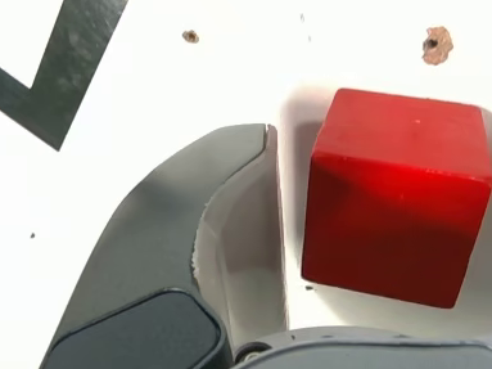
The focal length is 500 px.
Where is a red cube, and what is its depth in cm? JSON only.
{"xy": [400, 185], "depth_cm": 11.0}
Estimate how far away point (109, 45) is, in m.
0.157
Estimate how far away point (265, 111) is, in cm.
15.5
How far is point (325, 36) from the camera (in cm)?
13.8
